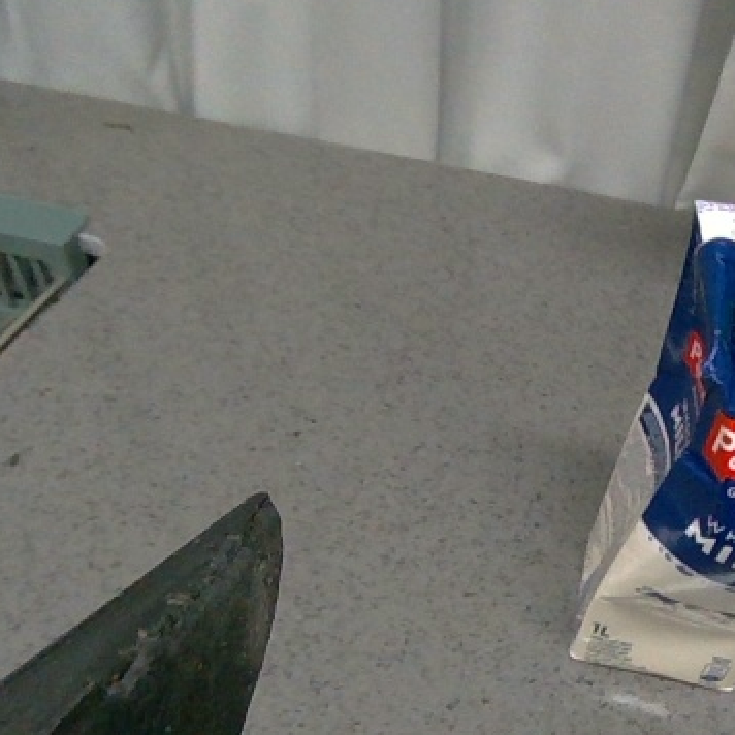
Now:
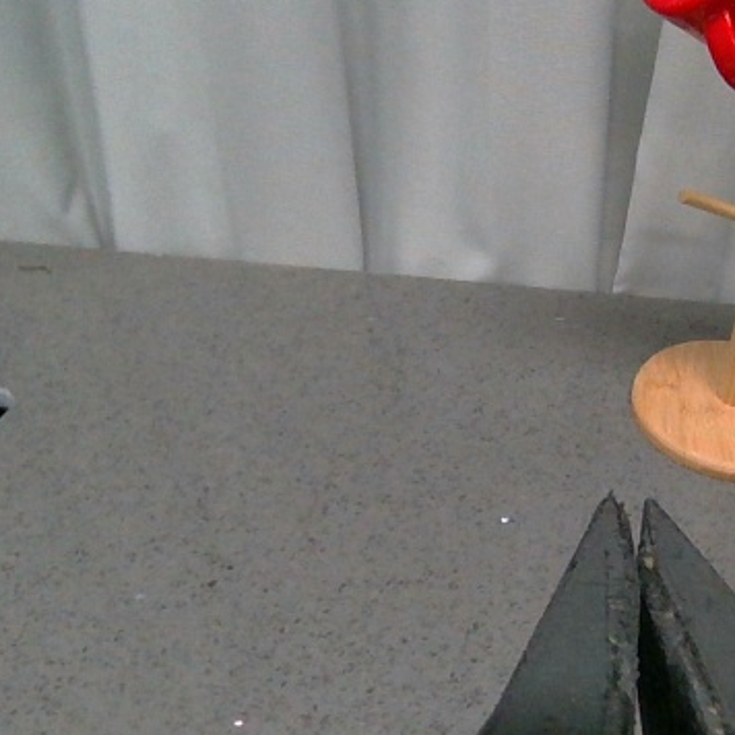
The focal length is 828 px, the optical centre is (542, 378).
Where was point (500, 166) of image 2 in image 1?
[584, 70]
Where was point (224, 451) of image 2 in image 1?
[305, 316]
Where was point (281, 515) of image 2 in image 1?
[360, 379]
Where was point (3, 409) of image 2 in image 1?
[94, 257]
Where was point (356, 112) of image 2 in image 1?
[448, 1]
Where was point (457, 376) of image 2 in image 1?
[524, 271]
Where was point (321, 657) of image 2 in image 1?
[398, 507]
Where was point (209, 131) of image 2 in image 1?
[302, 5]
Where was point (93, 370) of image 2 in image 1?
[179, 229]
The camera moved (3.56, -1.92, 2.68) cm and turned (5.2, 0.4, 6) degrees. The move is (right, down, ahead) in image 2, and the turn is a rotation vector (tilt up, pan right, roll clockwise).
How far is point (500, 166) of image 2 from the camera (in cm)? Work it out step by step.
Same point in image 1: (584, 70)
Lens distortion: small
Without the rotation = (584, 70) rotated by (-5.2, -0.4, -6) degrees = (549, 151)
Disparity in x = 549 - 500 = 49 px
Pixels from centre = 549 - 542 = 7 px
Depth = (focal length · move right - pixels from centre · move ahead) / disparity = (828 · 3.56 - 7 · 2.68) / 49 = (2947.68 - 18.76) / 49 = 2928.92 / 49 = 59.8 cm
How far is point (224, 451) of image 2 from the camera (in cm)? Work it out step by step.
Same point in image 1: (305, 316)
Lens distortion: small
Without the rotation = (305, 316) rotated by (-5.2, -0.4, -6) degrees = (298, 416)
Disparity in x = 298 - 224 = 74 px
Pixels from centre = 298 - 542 = -244 px
Depth = (focal length · move right - pixels from centre · move ahead) / disparity = (828 · 3.56 - (-244) · 2.68) / 74 = (2947.68 - (-653.92)) / 74 = 3601.6 / 74 = 48.7 cm
